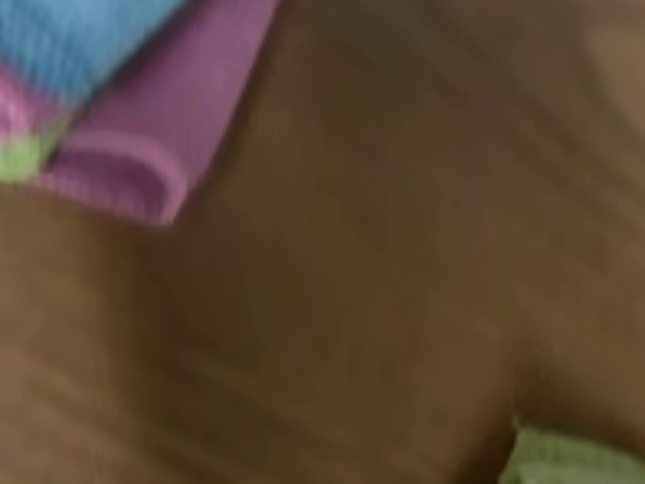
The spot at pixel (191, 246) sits 299 millimetres from the camera.
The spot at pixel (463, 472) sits 311 millimetres from the camera.
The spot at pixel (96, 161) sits 265 millimetres from the camera.
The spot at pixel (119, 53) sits 221 millimetres from the camera.
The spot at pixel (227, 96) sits 271 millimetres from the camera.
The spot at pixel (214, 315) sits 297 millimetres from the camera.
